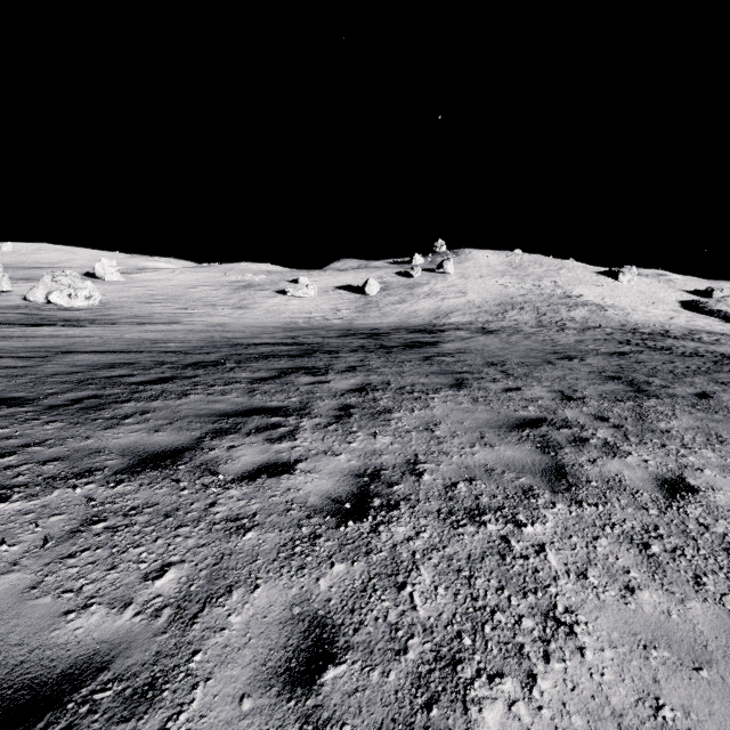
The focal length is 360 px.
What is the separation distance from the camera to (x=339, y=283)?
2072 inches

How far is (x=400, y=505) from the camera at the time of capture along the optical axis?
313cm

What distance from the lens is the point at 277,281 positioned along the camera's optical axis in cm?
5222

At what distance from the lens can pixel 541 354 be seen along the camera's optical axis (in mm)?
14391

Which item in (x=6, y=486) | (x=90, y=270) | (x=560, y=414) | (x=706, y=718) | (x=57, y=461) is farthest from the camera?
(x=90, y=270)

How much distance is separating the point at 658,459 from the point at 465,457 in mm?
2389

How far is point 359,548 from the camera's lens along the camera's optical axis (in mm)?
2576

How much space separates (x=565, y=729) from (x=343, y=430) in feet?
11.6

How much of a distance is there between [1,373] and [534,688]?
1000cm

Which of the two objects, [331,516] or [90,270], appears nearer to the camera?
[331,516]

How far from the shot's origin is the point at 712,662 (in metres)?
1.88

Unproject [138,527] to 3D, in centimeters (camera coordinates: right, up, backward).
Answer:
(-166, -119, -267)

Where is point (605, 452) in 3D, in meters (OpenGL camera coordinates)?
(2.96, -1.08, -4.50)

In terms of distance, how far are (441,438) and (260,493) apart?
2.43 m

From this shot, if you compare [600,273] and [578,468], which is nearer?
[578,468]

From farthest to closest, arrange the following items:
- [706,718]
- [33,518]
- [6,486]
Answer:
[6,486]
[33,518]
[706,718]

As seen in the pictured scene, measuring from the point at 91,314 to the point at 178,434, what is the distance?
2931 centimetres

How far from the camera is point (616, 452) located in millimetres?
4516

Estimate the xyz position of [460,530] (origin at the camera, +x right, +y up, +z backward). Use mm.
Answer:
(736, -1282, -2820)

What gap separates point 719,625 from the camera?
2.11m

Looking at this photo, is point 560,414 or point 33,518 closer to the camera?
point 33,518

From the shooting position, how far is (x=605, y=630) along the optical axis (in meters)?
2.03

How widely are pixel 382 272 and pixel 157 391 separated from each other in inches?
2193
